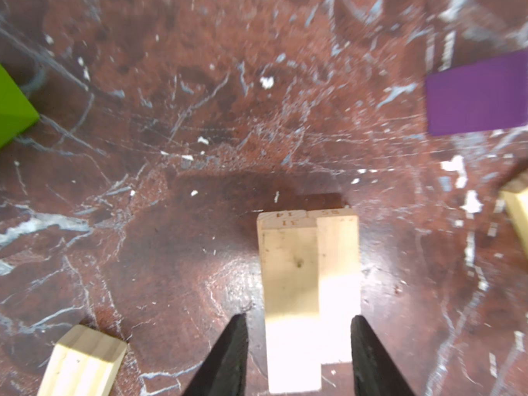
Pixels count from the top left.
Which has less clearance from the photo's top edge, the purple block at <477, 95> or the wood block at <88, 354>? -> the purple block
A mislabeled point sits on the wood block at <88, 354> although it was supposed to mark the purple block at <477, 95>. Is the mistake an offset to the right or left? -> left
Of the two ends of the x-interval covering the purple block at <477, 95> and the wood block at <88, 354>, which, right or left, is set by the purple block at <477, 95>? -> right
